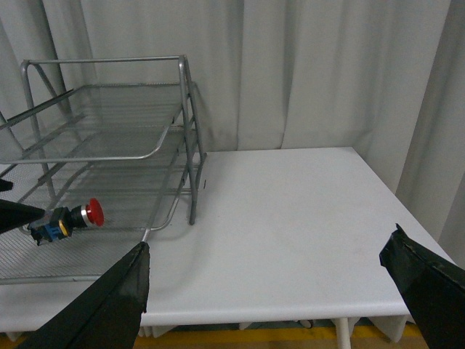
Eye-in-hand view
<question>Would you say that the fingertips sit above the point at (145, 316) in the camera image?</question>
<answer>yes</answer>
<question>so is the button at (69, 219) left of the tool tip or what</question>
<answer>yes</answer>
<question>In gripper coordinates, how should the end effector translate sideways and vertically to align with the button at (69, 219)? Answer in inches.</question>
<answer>left by 8 in, down by 6 in</answer>
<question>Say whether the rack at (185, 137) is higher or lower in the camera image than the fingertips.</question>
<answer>higher</answer>
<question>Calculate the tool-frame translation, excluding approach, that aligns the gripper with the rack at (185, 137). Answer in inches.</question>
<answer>left by 4 in, down by 5 in</answer>
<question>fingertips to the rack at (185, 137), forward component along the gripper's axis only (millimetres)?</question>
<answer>393 mm</answer>
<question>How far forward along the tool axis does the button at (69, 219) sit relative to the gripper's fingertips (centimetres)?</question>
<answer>20 cm</answer>
